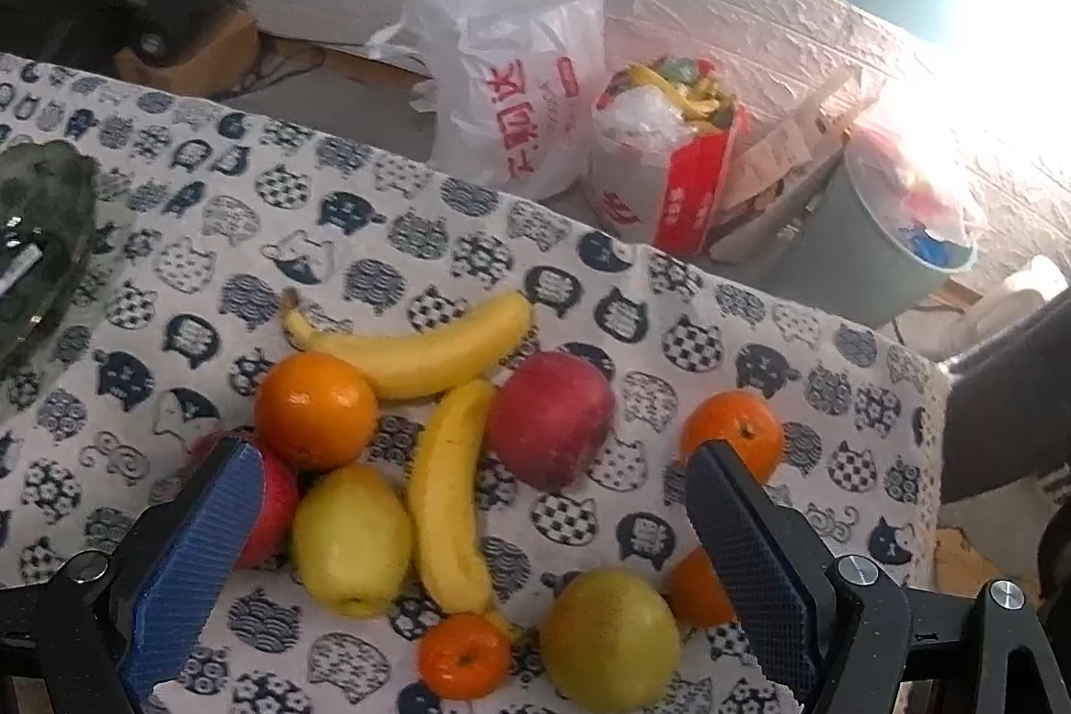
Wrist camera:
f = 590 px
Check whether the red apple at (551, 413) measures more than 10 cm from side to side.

no

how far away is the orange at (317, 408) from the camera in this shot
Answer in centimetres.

The camera is 29.0 cm from the orange at (317, 408).

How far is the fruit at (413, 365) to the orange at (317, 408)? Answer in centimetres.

Straight line: 6.8 cm.

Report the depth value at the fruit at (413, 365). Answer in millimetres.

Estimated at 338 mm.

